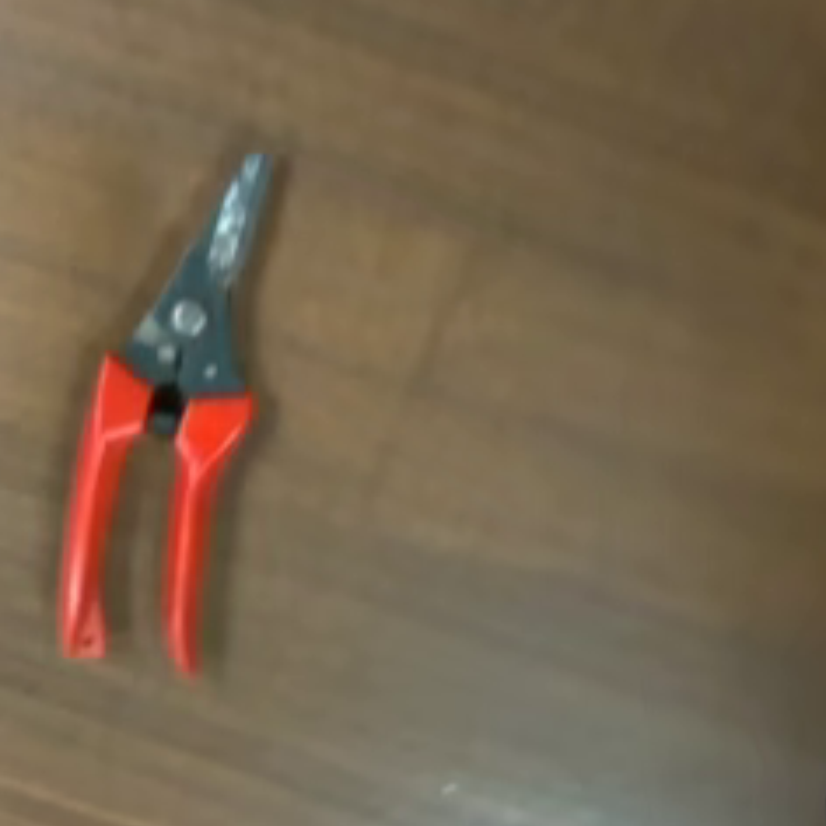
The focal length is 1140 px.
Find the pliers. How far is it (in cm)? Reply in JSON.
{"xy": [173, 390], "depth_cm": 36.3}
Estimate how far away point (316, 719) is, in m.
0.383
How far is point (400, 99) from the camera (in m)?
0.367
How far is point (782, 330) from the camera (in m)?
0.379
